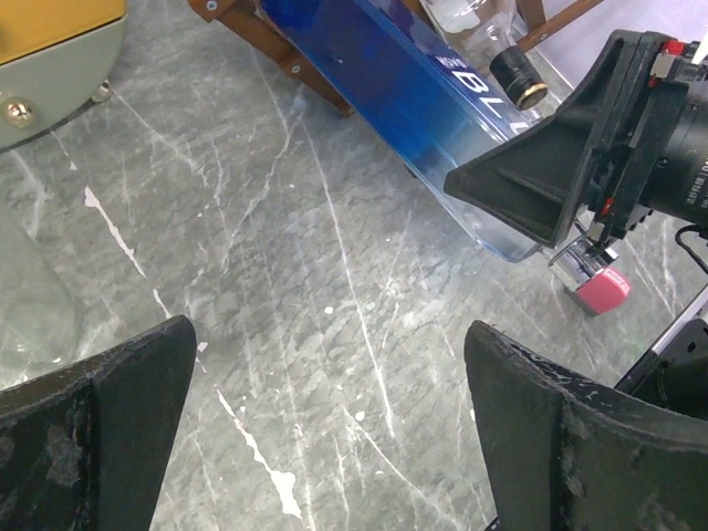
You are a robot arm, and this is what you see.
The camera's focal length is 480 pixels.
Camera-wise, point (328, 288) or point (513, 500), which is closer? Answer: Point (513, 500)
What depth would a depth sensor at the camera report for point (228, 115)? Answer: Approx. 48.4 centimetres
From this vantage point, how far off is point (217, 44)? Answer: Approx. 51.7 centimetres
